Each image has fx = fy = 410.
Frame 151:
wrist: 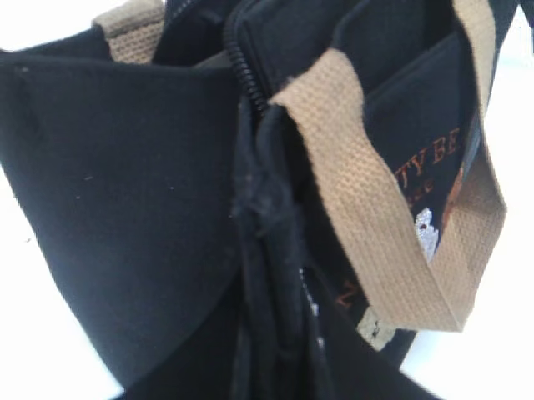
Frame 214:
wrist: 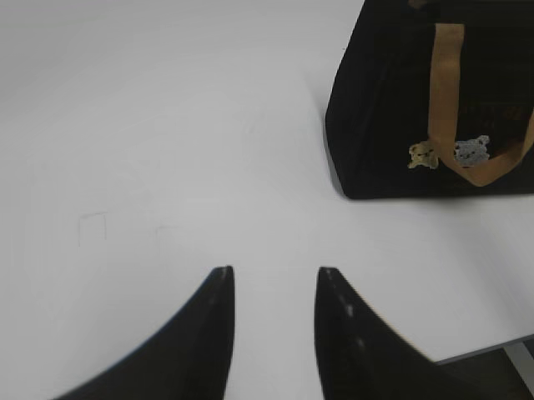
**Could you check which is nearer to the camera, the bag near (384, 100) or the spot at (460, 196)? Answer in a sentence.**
Of the spot at (460, 196) and the bag near (384, 100), the one nearer the lens is the bag near (384, 100).

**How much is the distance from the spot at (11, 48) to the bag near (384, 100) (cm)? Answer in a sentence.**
The actual distance between the spot at (11, 48) and the bag near (384, 100) is close to 61.8 cm.

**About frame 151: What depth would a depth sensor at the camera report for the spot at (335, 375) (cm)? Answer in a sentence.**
The range from the camera to the spot at (335, 375) is 6.7 cm.

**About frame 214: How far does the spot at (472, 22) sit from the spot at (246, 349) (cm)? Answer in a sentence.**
Between the spot at (246, 349) and the spot at (472, 22), the distance is 30.2 cm.

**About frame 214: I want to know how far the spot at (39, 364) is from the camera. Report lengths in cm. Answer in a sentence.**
Relative to the camera, the spot at (39, 364) sits at a depth of 32.6 cm.

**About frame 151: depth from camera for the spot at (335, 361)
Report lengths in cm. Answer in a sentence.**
Along the camera's viewing axis, the spot at (335, 361) is 7.2 cm out.

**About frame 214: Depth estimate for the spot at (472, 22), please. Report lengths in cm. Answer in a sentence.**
From the lens, the spot at (472, 22) is about 29.7 cm away.

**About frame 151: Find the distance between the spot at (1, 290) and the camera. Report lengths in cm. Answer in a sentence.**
The estimated depth of the spot at (1, 290) from the camera is 25.4 cm.

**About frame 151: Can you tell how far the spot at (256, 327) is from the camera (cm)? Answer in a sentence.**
From the lens, the spot at (256, 327) is about 8.4 cm away.

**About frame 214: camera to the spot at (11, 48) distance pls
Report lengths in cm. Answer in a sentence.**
From where the picture was taken, the spot at (11, 48) is about 66.1 cm away.

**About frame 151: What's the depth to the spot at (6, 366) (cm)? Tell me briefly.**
The depth of the spot at (6, 366) is 22.7 cm.

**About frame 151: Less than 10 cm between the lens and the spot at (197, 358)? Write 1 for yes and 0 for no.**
1

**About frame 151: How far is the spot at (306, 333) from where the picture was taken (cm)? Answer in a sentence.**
The range from the camera to the spot at (306, 333) is 8.2 cm.

